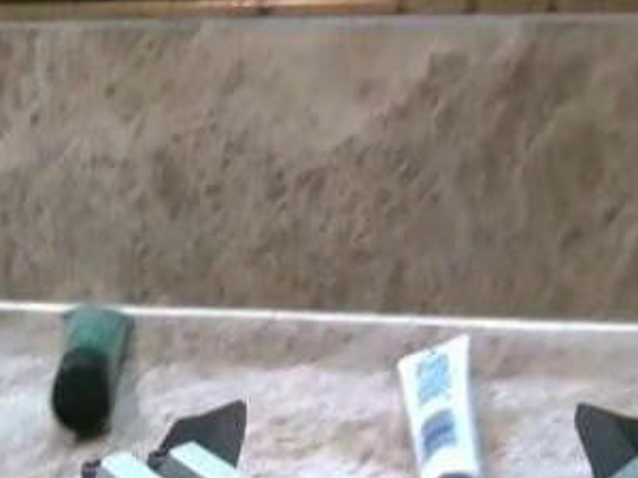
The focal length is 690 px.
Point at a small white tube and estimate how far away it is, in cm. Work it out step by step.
Pixel: (439, 415)
Edges: (408, 424), (476, 416)
Span in pixels = sqrt((476 - 408)**2 + (424 - 416)**2) = 68 px
Real span ~ 2.8 cm
Depth = focal length * real span / span in pixels = 690 * 2.8 / 68 = 28.4 cm
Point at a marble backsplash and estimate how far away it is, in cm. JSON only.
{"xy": [371, 164], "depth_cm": 36.6}
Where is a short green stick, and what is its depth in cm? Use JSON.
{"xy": [90, 364], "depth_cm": 29.5}
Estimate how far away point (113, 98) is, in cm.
37.5
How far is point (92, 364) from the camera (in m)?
0.296
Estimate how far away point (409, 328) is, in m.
0.372
